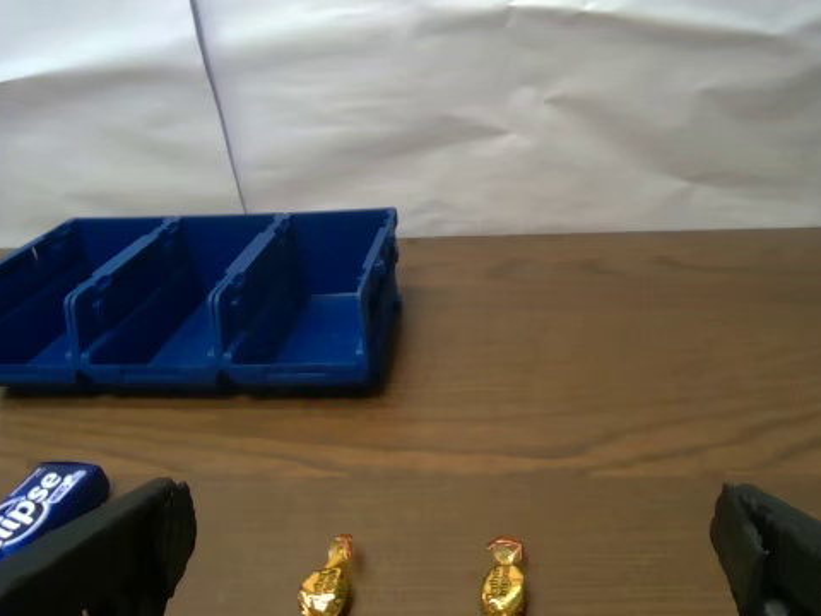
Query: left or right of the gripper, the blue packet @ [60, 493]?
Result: left
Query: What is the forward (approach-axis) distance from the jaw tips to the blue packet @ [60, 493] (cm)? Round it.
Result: approx. 13 centimetres
